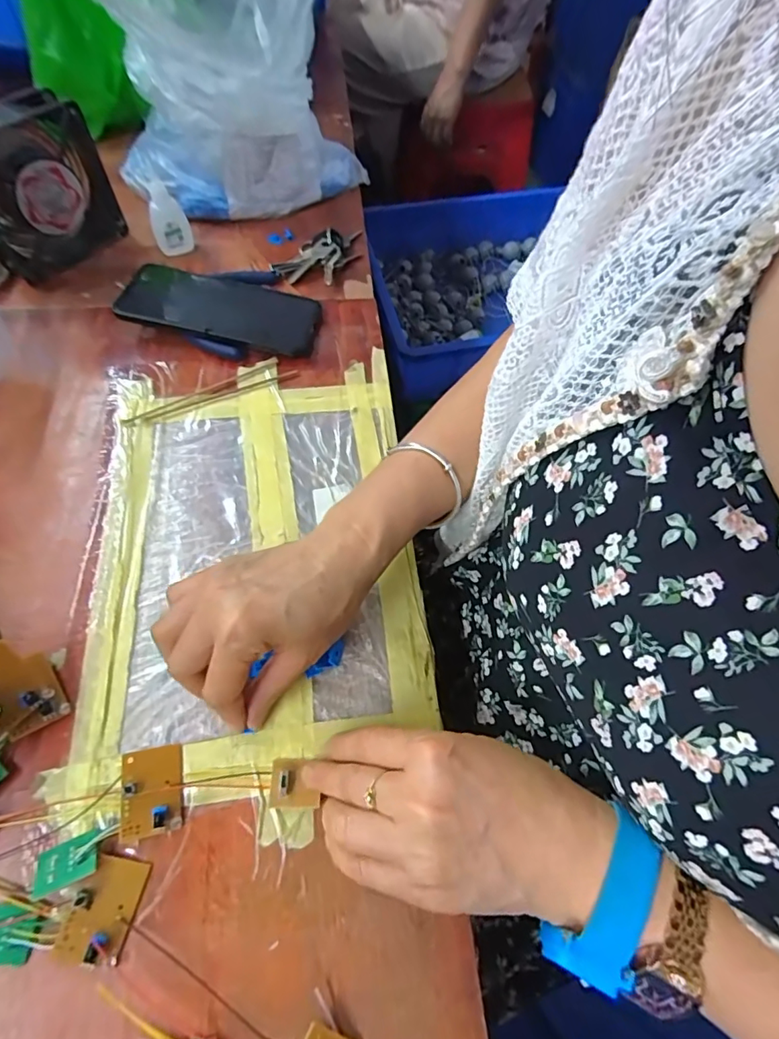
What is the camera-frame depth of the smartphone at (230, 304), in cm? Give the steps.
Edges: (124, 287), (319, 332)
Real size parallel to the image plane ≈ 18.4 cm
Size in the image = √((319 − 124)² + (332 − 287)²) = 200 px
Focal length ≈ 500 px
Distance = focal length × real size / size in the image = 500 × 18.4 / 200 = 46.0 cm
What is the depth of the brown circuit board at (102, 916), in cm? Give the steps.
Edges: (121, 855), (81, 965)
Real size parallel to the image plane ≈ 6.0 cm
Size in the image = √((121 − 81)² + (965 − 855)²) = 117 px
Distance = focal length × real size / size in the image = 500 × 6.0 / 117 = 25.6 cm
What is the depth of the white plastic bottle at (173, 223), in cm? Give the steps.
Edges: (155, 179), (180, 256)
Real size parallel to the image plane ≈ 8.1 cm
Size in the image = √((180 − 155)² + (256 − 179)²) = 81 px
Distance = focal length × real size / size in the image = 500 × 8.1 / 81 = 50.0 cm
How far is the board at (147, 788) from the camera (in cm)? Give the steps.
Edges: (152, 748), (151, 837)
Real size parallel to the image plane ≈ 5.0 cm
Size in the image = √((152 − 151)² + (837 − 748)²) = 89 px
Distance = focal length × real size / size in the image = 500 × 5.0 / 89 = 28.1 cm
